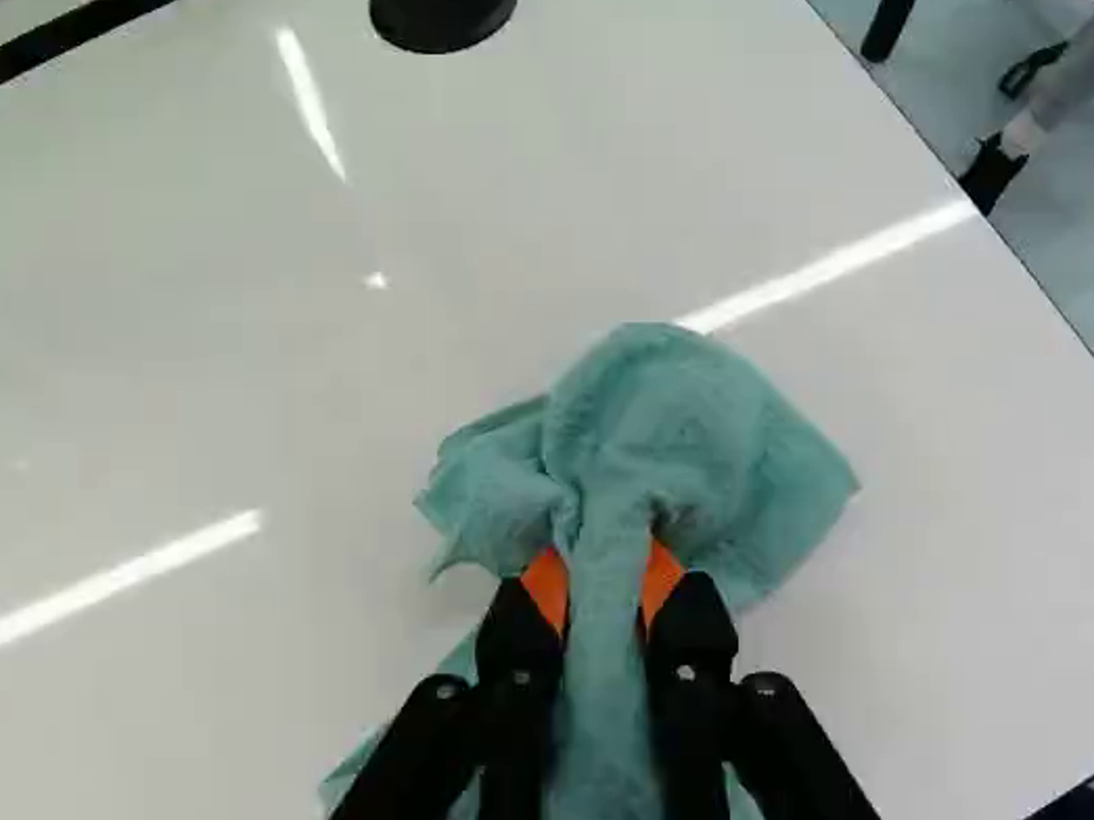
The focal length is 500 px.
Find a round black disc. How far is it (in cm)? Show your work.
Location: (442, 1)
Endpoints: (369, 4), (515, 4)
Apparent size = 515 - 369 = 146 px
Physical size: about 9.0 cm
Depth = focal length * physical size / apparent size = 500 * 9.0 / 146 = 30.8 cm
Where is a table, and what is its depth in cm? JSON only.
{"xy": [183, 396], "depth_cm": 23.9}
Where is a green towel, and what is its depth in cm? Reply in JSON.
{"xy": [689, 417], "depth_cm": 14.8}
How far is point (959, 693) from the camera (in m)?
0.200
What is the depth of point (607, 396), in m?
0.153
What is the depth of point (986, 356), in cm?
23.5
